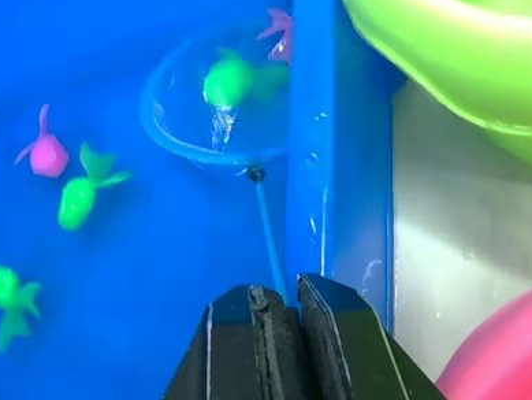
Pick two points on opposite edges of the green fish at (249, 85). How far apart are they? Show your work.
Physical size ~ 2.7 cm
Edge pixels: (207, 75), (277, 92)
Size in the image = sqrt((277 - 207)**2 + (92 - 75)**2) = 72 px
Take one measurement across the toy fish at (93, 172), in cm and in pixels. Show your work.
Physical size ~ 3.1 cm
Edge pixels: (60, 205), (112, 155)
Size in the image = sqrt((112 - 60)**2 + (205 - 155)**2) = 72 px
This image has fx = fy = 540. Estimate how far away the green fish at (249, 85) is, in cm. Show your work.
Distance = focal length * physical size / size in the image = 540 * 2.7 / 72 = 20.2 cm
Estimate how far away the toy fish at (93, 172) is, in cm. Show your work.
Distance = focal length * physical size / size in the image = 540 * 3.1 / 72 = 23.2 cm
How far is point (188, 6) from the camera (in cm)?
20.2
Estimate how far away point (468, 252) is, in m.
0.161
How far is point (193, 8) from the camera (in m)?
0.203
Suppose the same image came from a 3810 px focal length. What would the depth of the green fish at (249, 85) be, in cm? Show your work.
Distance = focal length * physical size / size in the image = 3810 * 2.7 / 72 = 142.9 cm
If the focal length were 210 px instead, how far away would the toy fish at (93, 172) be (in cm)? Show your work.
Distance = focal length * physical size / size in the image = 210 * 3.1 / 72 = 9.0 cm
